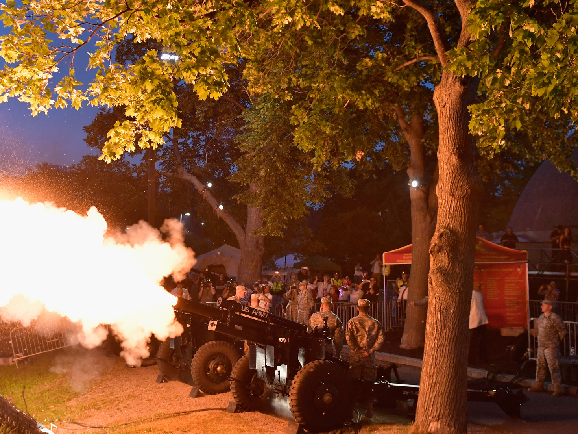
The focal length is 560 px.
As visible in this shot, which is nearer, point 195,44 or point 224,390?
point 195,44

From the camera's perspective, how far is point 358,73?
524 inches

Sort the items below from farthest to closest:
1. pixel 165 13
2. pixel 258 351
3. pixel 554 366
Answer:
pixel 554 366
pixel 258 351
pixel 165 13

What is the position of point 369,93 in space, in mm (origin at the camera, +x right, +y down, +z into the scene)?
(1787, -2772, 13112)

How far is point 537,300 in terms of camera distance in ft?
65.8

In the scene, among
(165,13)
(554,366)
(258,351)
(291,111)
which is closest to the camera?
(165,13)

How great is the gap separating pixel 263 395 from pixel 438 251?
443cm

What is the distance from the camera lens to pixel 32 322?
17.9m

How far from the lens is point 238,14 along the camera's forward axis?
27.5ft

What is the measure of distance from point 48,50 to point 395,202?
43439 mm

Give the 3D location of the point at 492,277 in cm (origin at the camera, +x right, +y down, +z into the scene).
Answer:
(586, 179, 1690)

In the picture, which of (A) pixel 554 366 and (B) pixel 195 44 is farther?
(A) pixel 554 366

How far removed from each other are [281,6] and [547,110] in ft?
14.7

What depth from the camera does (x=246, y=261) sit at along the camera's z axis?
27.2 metres

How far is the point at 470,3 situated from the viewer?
8.85 meters

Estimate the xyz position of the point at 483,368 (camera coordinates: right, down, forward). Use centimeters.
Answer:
(489, 384, 1460)

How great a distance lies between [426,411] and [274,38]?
7.49m

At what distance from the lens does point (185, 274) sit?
1692 centimetres

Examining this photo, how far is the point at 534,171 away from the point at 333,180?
32515 mm

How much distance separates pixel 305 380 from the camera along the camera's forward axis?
9.15 metres

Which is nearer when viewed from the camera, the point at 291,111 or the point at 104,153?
the point at 104,153

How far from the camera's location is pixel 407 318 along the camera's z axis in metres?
17.4

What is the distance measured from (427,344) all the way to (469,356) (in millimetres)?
7694
